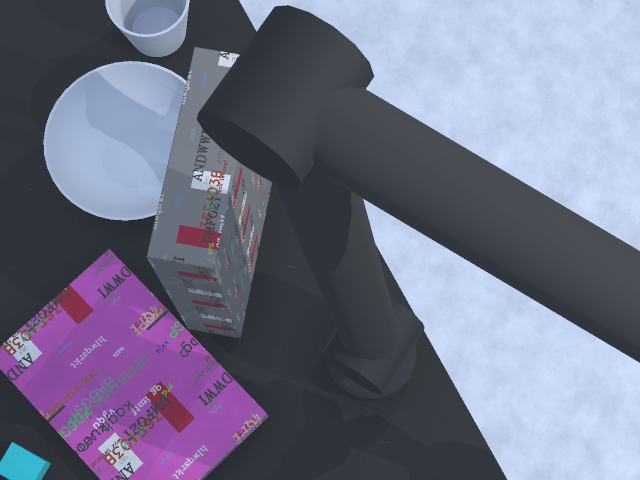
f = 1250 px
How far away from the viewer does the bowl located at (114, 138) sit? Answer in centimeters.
135.7
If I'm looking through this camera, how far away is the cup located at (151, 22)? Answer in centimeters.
139.3
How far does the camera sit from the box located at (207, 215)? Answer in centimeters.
102.3
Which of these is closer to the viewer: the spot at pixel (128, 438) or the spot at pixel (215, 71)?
spot at pixel (215, 71)
